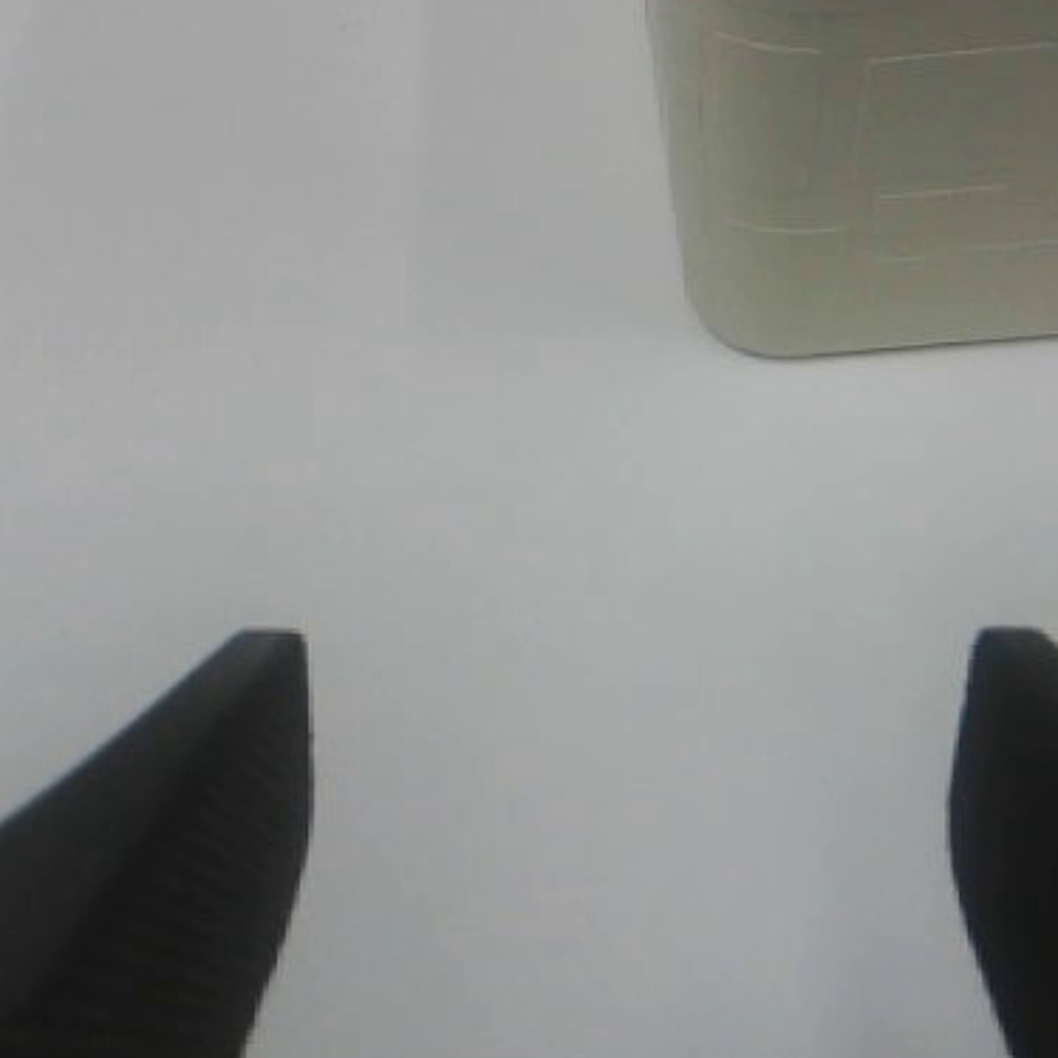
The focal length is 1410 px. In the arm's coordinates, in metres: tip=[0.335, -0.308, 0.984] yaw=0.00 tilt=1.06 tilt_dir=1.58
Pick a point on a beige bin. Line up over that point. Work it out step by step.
Beige bin: pixel (1056, 108)
Where the gripper would land: below the image
Offset right in the image ≈ 0.110 m
Offset up in the image ≈ 0.222 m
Image right, in the arm's axes = (cos(yaw), sin(yaw)) = (cos(0.00), sin(0.00)) = (1.000, 0.000)
Image up, in the arm's axes = (-sin(yaw), cos(yaw)) = (0.000, 1.000)
Move = offset right * image right + offset up * image up = 0.110 * (1.000, 0.000) + 0.222 * (0.000, 1.000) = (0.110, 0.222) m
New position = tip + move = (0.335, -0.308) + (0.110, 0.222) = (0.445, -0.086) m
Distance to move = sqrt(0.110^2 + 0.222^2) = 0.248 m
Lined up to begin with (within 0.02 m)? 0.248 >= 0.02, so no
